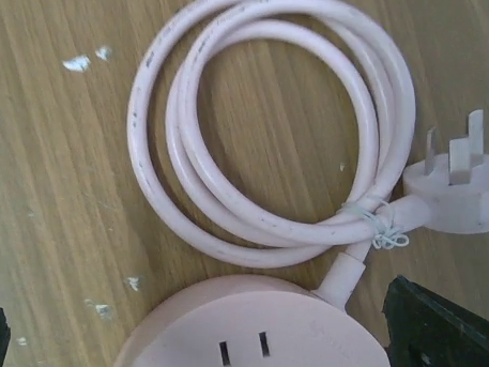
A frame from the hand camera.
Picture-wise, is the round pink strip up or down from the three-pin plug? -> Down.
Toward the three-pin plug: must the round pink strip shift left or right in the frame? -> Right.
